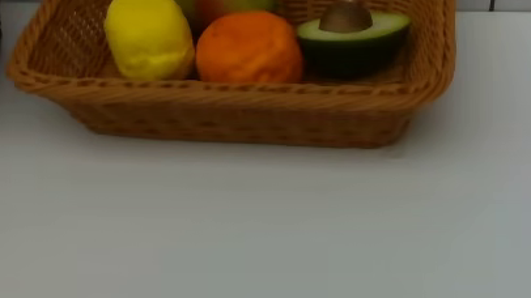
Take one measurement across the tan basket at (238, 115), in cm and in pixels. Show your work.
True span ≈ 29.6 cm
Edges: (20, 37), (456, 46)
Span in the image = √((456 - 20)² + (46 - 37)²) = 436 px
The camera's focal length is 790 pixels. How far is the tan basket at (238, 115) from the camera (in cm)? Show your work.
Distance = focal length · true span / span in the image = 790 · 29.6 / 436 = 53.6 cm
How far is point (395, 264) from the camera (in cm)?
49.0
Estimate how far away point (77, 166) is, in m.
0.56
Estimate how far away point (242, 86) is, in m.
0.51
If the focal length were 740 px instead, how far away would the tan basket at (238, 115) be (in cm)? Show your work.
Distance = focal length · true span / span in the image = 740 · 29.6 / 436 = 50.2 cm
